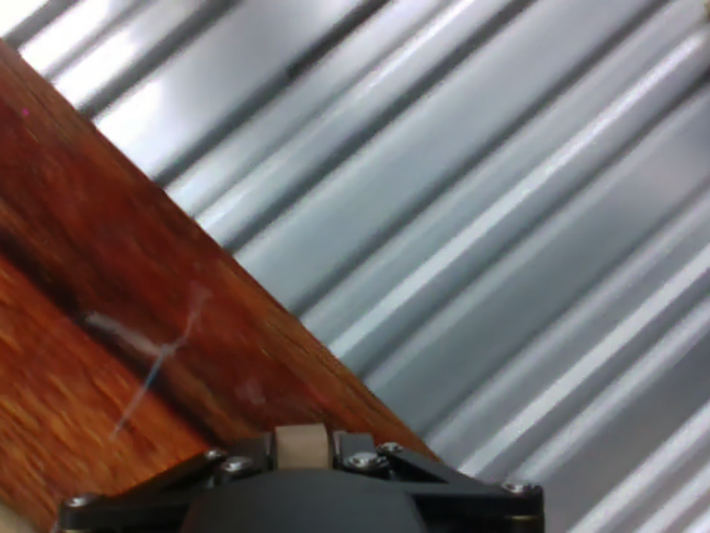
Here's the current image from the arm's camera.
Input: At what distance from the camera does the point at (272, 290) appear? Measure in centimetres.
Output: 27.9 centimetres
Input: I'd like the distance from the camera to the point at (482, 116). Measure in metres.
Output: 0.292 metres
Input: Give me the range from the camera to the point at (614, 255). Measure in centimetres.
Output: 30.4 centimetres
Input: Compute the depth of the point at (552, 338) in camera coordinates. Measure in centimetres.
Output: 30.1 centimetres
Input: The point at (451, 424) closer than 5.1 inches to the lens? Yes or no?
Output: No
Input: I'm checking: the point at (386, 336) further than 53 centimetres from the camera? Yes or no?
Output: No
